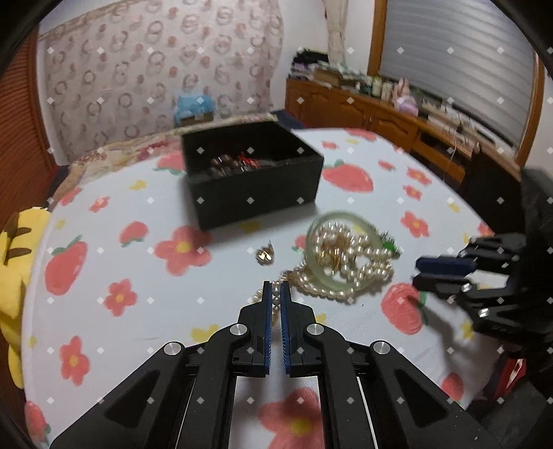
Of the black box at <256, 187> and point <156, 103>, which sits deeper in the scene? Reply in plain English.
Point <156, 103> is the more distant one.
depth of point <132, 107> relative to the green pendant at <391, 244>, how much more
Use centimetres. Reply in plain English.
About 112.7 cm further away.
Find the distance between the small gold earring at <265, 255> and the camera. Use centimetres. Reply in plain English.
The small gold earring at <265, 255> sits about 17.8 cm away.
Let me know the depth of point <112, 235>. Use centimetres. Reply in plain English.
The camera is 18.2 cm from point <112, 235>.
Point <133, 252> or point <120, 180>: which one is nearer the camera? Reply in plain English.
Point <133, 252> is the nearer one.
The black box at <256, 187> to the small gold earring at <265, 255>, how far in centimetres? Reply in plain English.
That's roughly 6.0 cm.
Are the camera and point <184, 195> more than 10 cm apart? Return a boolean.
True
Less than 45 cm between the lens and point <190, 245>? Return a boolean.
True
